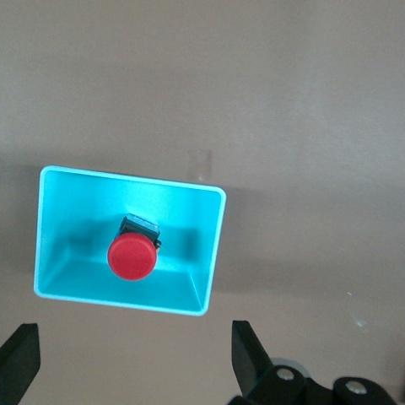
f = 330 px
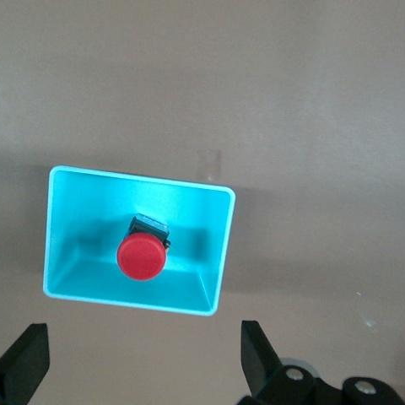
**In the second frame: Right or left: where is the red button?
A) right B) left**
B

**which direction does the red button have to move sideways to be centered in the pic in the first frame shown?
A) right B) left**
A

